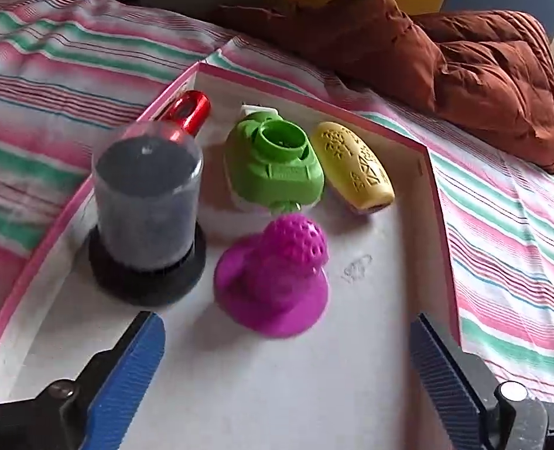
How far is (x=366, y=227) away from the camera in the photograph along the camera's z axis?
0.222 metres

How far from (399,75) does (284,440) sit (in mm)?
339

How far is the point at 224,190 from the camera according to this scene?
8.16 inches

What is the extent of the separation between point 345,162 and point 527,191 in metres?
0.294

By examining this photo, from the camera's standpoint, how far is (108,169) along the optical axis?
11.7 centimetres

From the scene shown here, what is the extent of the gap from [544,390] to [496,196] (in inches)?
7.90

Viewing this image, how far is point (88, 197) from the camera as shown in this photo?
5.99 inches

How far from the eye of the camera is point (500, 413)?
62 millimetres

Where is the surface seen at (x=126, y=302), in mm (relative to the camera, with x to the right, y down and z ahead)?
(-68, 35, 150)

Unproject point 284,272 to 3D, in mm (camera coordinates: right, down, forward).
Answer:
(3, 20, 148)

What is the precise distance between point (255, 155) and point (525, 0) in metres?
0.997

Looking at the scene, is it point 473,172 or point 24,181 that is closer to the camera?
point 24,181

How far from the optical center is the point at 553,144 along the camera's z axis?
0.400 metres

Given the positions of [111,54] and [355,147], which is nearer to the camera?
[355,147]

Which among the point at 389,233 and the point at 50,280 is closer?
the point at 50,280

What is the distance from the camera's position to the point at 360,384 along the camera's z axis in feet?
0.509

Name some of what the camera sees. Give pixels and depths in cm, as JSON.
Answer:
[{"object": "pink-rimmed tray", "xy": [437, 217], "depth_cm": 21.0}, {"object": "red tube", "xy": [188, 112], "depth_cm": 21.0}, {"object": "magenta perforated dome", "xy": [297, 241], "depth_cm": 14.4}]

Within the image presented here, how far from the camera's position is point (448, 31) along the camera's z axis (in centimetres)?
50.6
